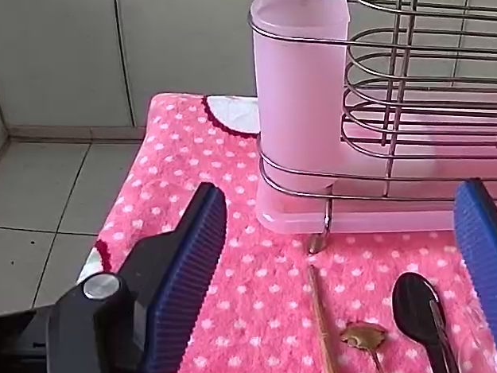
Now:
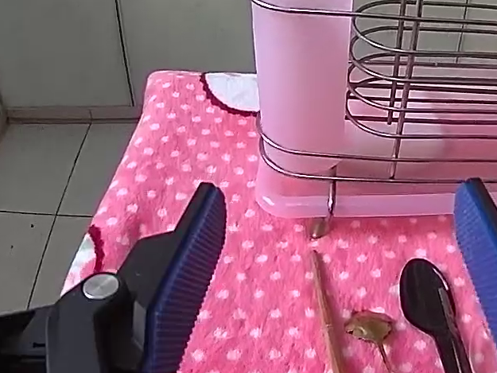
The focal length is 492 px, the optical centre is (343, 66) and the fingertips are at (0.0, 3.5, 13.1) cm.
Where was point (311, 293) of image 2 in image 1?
[308, 305]
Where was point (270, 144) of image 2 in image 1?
[270, 164]
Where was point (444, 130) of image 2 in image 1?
[436, 150]
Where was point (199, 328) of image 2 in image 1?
[201, 334]
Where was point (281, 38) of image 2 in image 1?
[281, 64]
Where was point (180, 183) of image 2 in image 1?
[184, 200]
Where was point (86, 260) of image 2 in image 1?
[90, 271]
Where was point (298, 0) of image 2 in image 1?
[297, 29]
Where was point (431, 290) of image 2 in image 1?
[422, 302]
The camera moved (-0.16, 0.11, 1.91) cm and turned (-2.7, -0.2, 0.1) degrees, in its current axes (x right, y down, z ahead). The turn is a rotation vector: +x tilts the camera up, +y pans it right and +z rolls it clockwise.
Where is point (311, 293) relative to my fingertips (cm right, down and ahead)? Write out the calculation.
Same point in image 1: (308, 305)
Lens distortion: too large to triangulate
Depth by eye: about 27.7 cm
Right of the camera: about -2.0 cm
Down from the camera: about 13.8 cm
From the fingertips = (right, down, depth) - fingertips = (-2.0, 13.8, 27.7) - (0.0, 3.5, 13.1) = (-2.0, 10.3, 14.6) cm
Is that point where the fingertips would close? no
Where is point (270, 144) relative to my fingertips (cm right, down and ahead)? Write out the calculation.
Same point in image 1: (270, 164)
Lens distortion: small
Without the rotation = (270, 164) rotated by (2.7, 0.2, -0.1) degrees = (272, 140)
Parallax in y = 140 - 144 = -4 px, too small to triangulate
Depth by eye: about 30.3 cm
Right of the camera = (x - centre x) * depth / focal length = (270 - 343) * 30.3 / 492 = -4.5 cm
Down from the camera = (y - centre y) * depth / focal length = (144 - 66) * 30.3 / 492 = 4.8 cm
From the fingertips = (right, down, depth) - fingertips = (-4.5, 4.8, 30.3) - (0.0, 3.5, 13.1) = (-4.5, 1.3, 17.2) cm
Is that point where the fingertips would close? no
